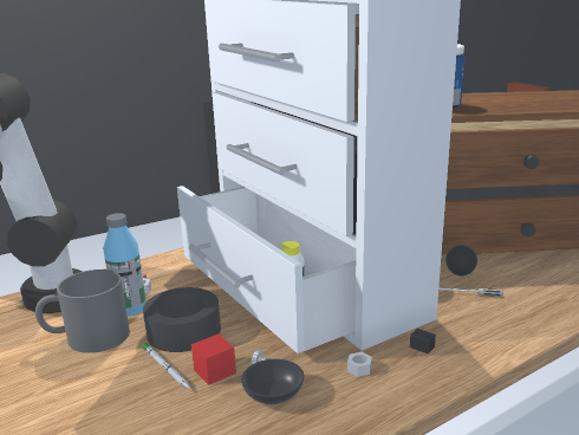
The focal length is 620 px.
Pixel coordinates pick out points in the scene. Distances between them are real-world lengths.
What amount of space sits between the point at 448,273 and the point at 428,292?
195 mm

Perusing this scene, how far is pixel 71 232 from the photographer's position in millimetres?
1054

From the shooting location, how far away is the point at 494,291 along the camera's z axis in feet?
3.39

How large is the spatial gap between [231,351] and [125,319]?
203 millimetres

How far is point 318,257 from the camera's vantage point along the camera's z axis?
106.7 centimetres

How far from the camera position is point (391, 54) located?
0.77 m

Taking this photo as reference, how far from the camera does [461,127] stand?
1321mm

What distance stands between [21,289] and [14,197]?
16.5cm

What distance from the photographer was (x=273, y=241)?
1.20m

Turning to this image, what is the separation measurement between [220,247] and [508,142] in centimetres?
55.2

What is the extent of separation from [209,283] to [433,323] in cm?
40.7

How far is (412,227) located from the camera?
88.2cm

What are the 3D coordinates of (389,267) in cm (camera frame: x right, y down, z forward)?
(14.4, 7.2, 88.1)

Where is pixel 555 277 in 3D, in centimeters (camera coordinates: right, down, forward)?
(48.4, 10.8, 109.6)

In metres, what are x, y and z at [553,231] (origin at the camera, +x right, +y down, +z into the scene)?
(0.503, 0.026, 1.153)

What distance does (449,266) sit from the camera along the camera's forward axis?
1099mm

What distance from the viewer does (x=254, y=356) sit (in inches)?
34.02
